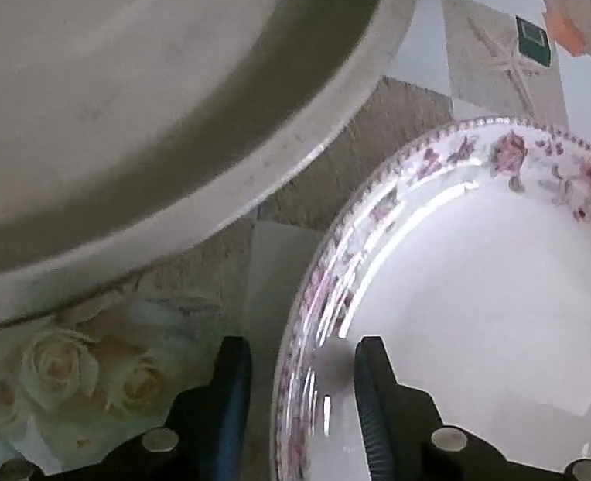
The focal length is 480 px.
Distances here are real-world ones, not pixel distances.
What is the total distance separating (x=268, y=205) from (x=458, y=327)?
7.0 centimetres

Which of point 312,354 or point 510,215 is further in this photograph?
point 510,215

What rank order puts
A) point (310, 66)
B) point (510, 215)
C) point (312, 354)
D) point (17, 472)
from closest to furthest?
1. point (17, 472)
2. point (310, 66)
3. point (312, 354)
4. point (510, 215)

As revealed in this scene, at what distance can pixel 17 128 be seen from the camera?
0.325ft

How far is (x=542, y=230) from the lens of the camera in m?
0.155

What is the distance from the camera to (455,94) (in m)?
0.170

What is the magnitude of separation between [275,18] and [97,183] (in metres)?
0.065

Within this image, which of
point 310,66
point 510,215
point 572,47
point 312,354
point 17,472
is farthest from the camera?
point 572,47

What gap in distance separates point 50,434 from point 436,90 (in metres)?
0.173

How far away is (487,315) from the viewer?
0.472ft

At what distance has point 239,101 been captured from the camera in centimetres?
10.8

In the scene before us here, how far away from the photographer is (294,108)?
3.49 inches

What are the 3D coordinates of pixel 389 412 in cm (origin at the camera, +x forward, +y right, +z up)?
(8.7, 1.8, -3.4)

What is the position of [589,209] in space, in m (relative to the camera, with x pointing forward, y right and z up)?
(0.157, 0.113, 0.011)

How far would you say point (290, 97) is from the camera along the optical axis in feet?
0.311

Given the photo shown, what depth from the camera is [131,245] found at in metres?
0.072

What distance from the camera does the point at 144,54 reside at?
0.112 meters

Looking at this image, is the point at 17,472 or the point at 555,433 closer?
the point at 17,472

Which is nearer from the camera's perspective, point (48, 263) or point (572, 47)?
point (48, 263)

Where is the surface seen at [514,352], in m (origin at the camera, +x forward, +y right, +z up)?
(0.144, 0.073, -0.037)

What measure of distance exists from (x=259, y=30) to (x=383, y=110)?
5.8 cm

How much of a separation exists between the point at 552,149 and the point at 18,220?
0.157m

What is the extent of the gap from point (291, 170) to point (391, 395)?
50 mm
